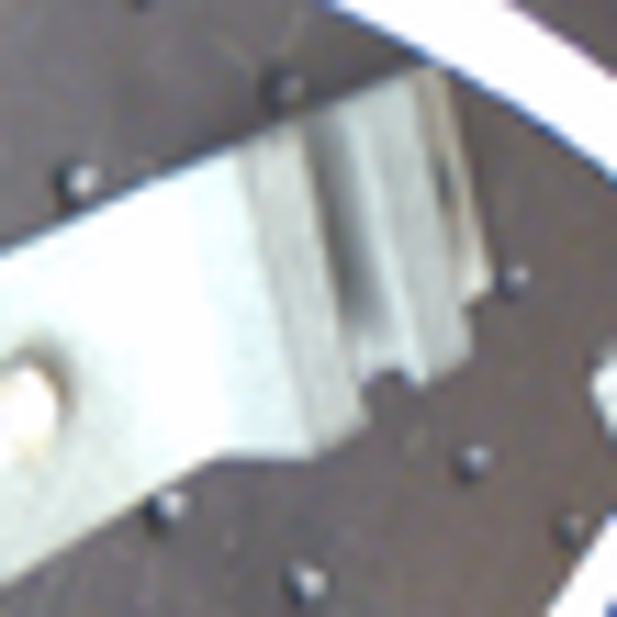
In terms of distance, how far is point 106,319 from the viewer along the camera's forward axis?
0.558ft

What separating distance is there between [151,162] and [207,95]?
13 millimetres

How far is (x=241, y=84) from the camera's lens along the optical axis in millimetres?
189

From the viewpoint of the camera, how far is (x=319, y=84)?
0.198 m

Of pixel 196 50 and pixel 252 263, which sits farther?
pixel 196 50

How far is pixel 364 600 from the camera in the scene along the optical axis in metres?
0.196

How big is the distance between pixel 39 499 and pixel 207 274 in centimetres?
3.4

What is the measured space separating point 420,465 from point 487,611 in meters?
0.025

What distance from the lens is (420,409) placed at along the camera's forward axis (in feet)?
0.670

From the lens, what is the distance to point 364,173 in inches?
6.61

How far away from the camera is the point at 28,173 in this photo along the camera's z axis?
16.9 centimetres

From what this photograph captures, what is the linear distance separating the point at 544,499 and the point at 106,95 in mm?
99

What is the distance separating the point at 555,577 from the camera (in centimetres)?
21.9

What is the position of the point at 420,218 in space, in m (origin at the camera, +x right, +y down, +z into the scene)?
(0.016, -0.010, 0.172)

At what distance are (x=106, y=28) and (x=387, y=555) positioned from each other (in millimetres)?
79

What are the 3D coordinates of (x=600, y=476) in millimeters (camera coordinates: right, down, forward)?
(57, 24, 226)

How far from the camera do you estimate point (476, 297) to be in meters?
0.212

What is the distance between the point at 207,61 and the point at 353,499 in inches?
2.30

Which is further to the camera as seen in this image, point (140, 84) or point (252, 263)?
point (140, 84)

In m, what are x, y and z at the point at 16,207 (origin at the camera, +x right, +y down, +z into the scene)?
(-0.042, -0.011, 0.168)
